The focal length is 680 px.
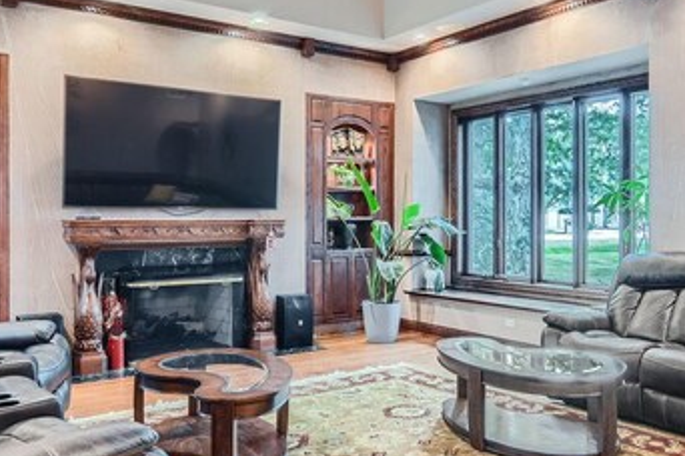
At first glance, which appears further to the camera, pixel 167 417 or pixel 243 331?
pixel 243 331

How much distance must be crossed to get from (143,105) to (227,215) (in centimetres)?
128

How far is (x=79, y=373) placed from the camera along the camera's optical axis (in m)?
5.89

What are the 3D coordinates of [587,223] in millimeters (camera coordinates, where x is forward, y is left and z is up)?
(6382, -2389, 49)

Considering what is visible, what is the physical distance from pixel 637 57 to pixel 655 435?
127 inches

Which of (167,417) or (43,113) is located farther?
(43,113)

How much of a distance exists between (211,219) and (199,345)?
4.00 feet

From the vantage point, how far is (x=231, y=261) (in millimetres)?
6860

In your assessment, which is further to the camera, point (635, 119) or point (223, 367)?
point (635, 119)

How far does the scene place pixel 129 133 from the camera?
6.30 metres

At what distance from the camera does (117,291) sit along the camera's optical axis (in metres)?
6.32

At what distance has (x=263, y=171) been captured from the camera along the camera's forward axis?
6965 mm

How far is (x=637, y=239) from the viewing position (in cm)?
578

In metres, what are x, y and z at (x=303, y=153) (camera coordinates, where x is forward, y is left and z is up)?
(7.31, 0.39, 0.79)

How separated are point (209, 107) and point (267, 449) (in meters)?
3.84

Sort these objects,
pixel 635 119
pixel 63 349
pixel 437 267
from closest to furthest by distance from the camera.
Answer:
pixel 63 349, pixel 635 119, pixel 437 267

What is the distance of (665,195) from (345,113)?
145 inches

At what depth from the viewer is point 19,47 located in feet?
19.6

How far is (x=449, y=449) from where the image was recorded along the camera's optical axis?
3712 mm

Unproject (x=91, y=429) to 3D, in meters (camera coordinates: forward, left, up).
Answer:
(2.31, 0.81, -0.66)

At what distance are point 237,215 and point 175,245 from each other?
0.73 meters

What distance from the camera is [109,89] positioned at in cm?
620

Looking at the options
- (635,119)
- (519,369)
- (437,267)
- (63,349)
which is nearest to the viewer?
(519,369)
